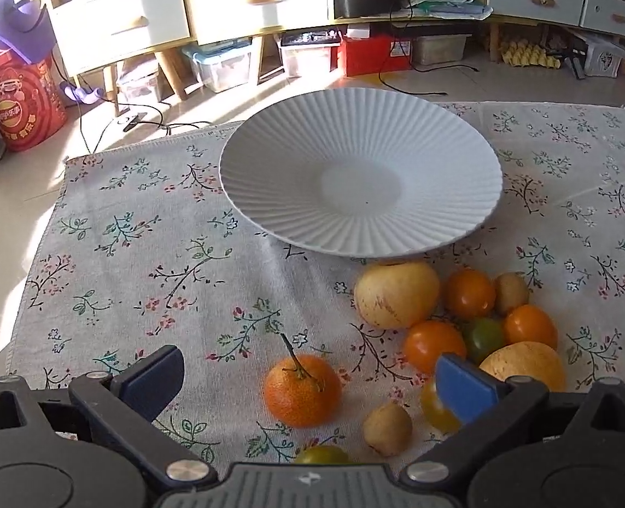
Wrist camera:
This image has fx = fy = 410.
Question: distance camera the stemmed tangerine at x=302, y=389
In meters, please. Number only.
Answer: 0.183

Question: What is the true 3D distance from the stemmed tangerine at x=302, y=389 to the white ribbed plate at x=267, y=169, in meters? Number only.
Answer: 0.181

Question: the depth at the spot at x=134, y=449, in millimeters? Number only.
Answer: 63

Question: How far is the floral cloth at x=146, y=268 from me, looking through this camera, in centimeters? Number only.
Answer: 27.2

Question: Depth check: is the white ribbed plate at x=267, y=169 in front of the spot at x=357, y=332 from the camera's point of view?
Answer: no

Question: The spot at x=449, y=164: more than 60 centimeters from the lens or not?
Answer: no

